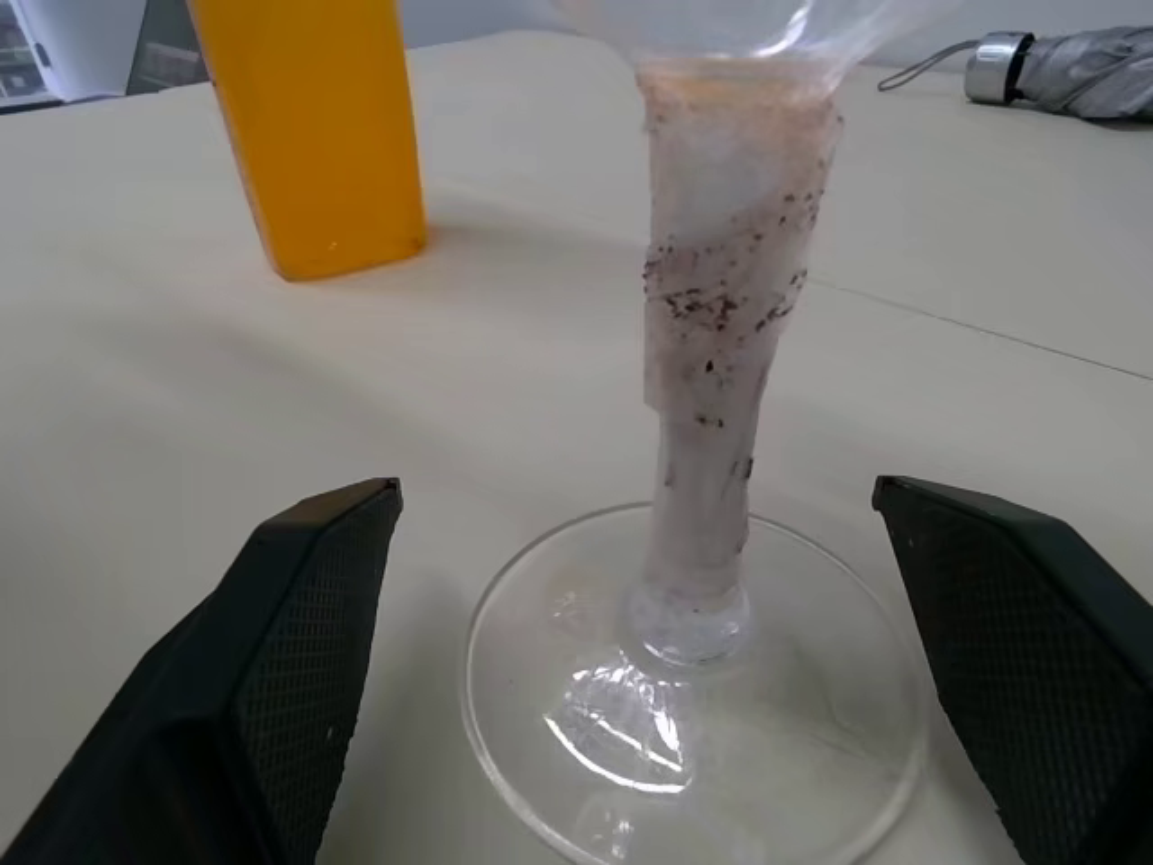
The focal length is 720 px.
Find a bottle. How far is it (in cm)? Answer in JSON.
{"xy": [310, 76], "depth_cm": 20.8}
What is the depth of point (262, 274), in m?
0.245
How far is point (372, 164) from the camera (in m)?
0.228
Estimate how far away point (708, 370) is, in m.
0.076
